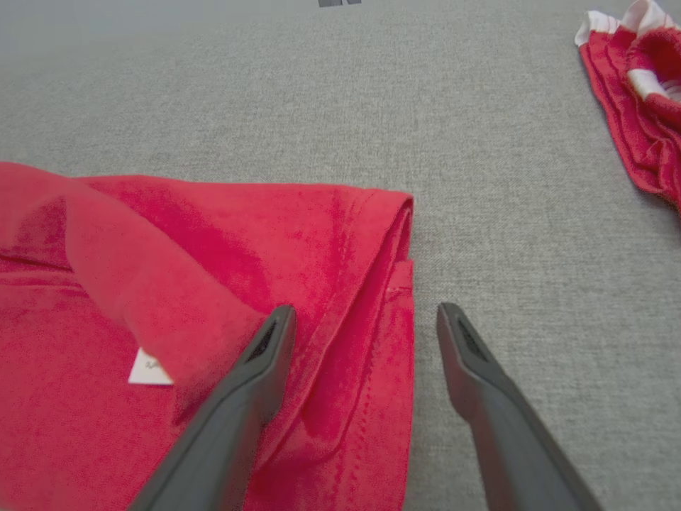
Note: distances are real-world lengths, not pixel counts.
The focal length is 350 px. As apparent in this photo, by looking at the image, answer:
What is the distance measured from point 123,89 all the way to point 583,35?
0.303m

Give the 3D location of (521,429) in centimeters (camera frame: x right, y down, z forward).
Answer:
(3.4, 3.3, 6.2)

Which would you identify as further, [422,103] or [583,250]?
[422,103]

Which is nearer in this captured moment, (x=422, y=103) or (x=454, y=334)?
(x=454, y=334)

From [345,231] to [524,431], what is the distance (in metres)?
0.080

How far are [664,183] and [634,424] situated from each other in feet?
0.294

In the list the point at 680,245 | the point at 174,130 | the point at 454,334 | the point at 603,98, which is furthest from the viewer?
the point at 174,130

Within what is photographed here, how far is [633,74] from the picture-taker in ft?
0.504

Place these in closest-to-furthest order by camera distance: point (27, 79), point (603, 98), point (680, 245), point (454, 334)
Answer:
1. point (454, 334)
2. point (680, 245)
3. point (603, 98)
4. point (27, 79)

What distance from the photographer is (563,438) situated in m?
0.091

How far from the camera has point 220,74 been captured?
0.245 metres

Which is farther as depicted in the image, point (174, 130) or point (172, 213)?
point (174, 130)

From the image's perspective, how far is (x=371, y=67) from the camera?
220 mm

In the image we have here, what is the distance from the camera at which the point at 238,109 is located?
21.1 centimetres

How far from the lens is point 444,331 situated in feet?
0.311

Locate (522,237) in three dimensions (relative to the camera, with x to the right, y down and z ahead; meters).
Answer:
(0.068, -0.007, 0.129)

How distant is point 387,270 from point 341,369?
0.035m

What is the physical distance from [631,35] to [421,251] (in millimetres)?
182

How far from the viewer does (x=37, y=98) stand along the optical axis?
28.4 centimetres

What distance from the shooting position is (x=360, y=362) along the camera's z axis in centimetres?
10.3

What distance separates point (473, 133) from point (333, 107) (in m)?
0.076

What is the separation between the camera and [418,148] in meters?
0.165

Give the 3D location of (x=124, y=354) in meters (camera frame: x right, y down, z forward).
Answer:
(-0.074, 0.034, 0.121)
